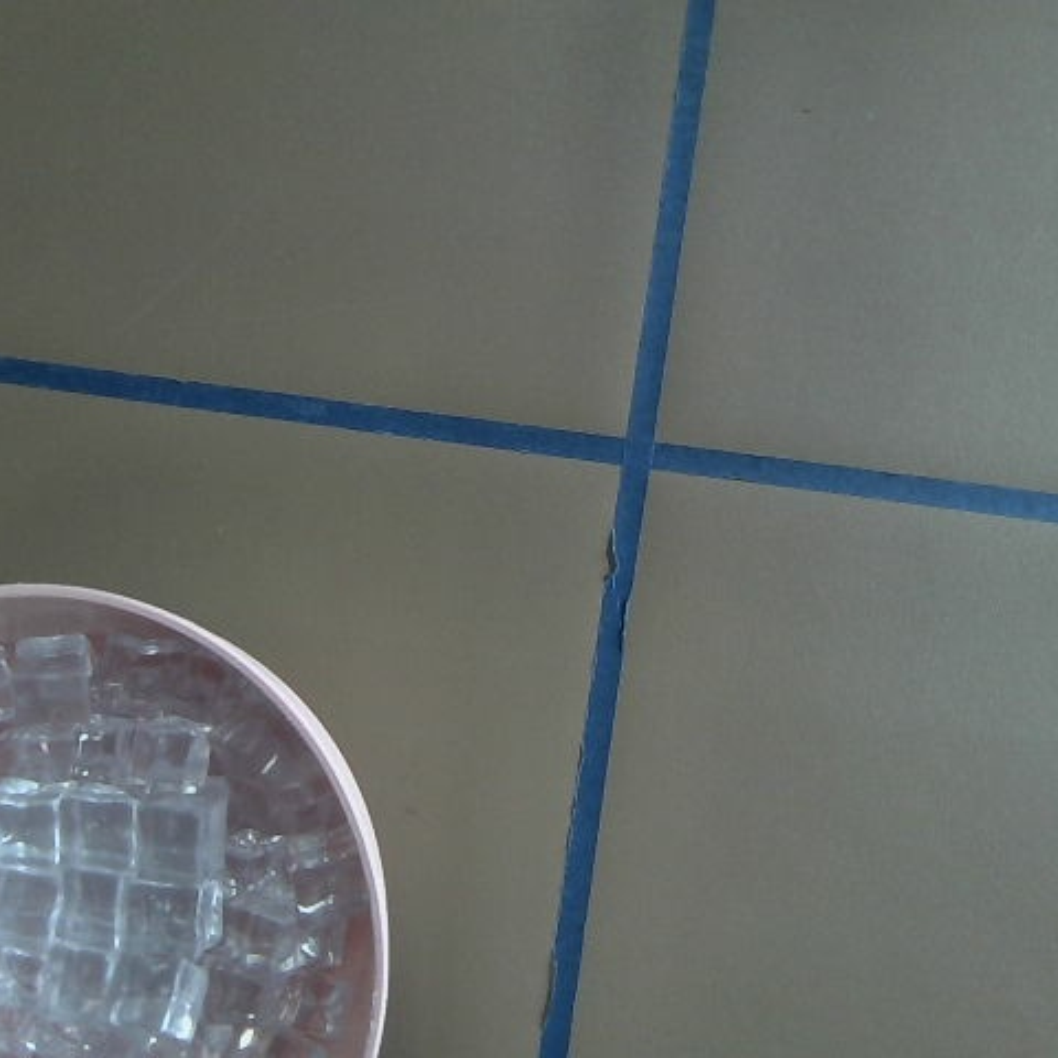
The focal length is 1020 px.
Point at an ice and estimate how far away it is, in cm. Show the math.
Location: (98, 814)
Edges: (98, 785), (98, 867)
Size in the image = 867 - 785 = 82 px
Physical size ~ 2.5 cm
Depth = focal length * physical size / size in the image = 1020 * 2.5 / 82 = 31.1 cm
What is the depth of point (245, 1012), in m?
0.322
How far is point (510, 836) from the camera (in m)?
0.369
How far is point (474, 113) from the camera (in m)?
0.382
